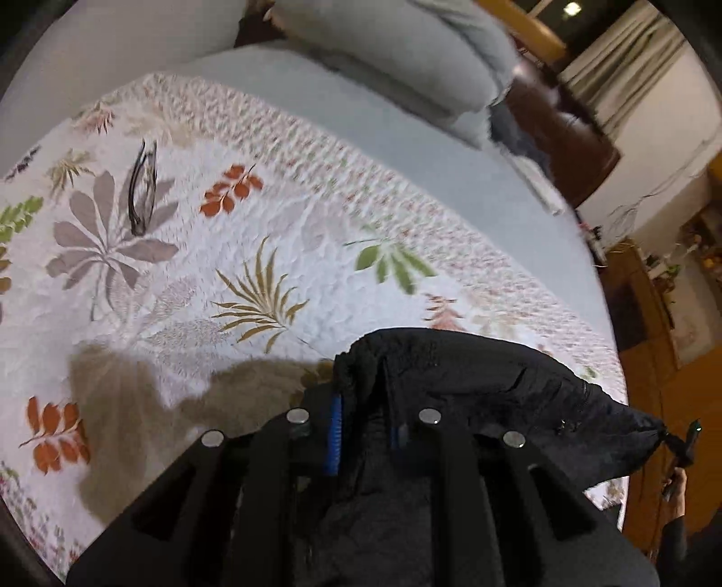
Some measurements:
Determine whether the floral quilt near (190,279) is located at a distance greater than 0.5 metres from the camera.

no

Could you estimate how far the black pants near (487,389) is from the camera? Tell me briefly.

From the lens, the black pants near (487,389) is about 0.154 metres away.

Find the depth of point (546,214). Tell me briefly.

The camera is separated from point (546,214) by 0.893 metres.

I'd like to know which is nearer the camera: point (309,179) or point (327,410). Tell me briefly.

Of point (309,179) and point (327,410), the shallower in depth is point (327,410).

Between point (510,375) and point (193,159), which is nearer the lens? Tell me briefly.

In the comparison between point (193,159) and point (510,375), the closer to the camera is point (510,375).

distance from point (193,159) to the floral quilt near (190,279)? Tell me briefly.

Between point (193,159) and the floral quilt near (190,279), the distance is 0.176 metres.

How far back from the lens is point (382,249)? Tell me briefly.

Point (382,249) lies at roughly 0.364 metres from the camera.

